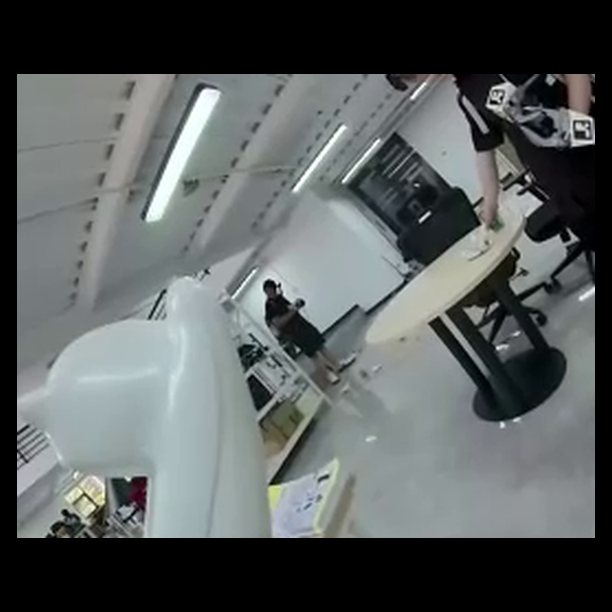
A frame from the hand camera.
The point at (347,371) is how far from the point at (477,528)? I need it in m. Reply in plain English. It's about 3.53m.
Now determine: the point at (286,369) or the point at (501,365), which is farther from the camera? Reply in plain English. The point at (286,369) is farther.
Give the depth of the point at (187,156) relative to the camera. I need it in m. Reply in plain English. 2.33m from the camera.
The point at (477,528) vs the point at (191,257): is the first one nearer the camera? yes
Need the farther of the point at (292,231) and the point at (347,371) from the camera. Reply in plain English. The point at (292,231), I'd say.
